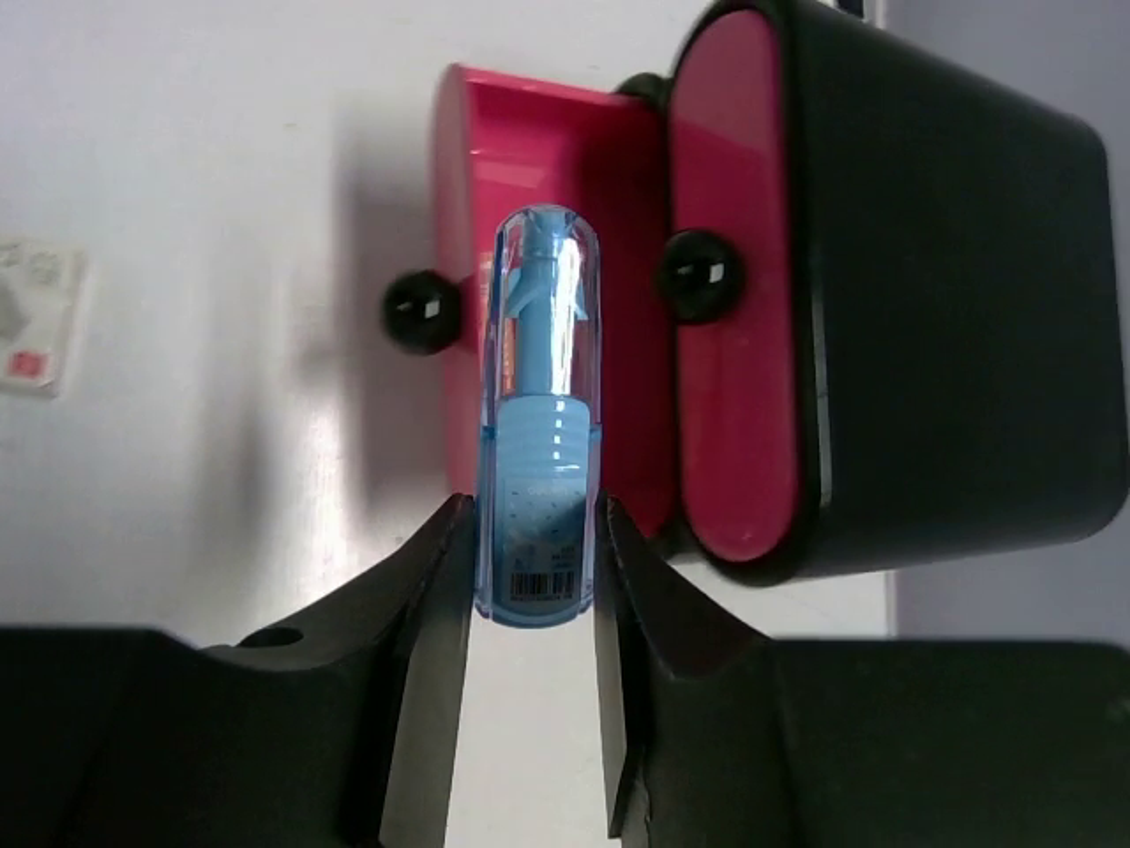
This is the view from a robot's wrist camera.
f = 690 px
- open gripper how much for the light blue pen?
- 0.024 m
- How big is the light blue pen along its longest side?
- 0.084 m
- So how far away from us is the light blue pen in this picture?
- 0.135 m
